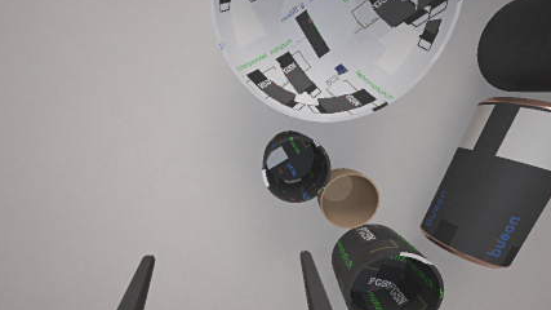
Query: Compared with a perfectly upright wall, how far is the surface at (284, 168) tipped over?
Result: 90 degrees
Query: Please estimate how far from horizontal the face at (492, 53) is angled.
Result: 87 degrees
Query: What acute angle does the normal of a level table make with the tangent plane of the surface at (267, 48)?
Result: 45 degrees
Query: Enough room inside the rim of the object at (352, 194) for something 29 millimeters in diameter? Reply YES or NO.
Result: YES
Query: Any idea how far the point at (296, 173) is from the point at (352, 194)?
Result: 57 millimeters
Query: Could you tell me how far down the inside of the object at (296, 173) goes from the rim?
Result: 52 millimeters
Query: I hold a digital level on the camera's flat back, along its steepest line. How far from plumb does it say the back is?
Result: 80 degrees
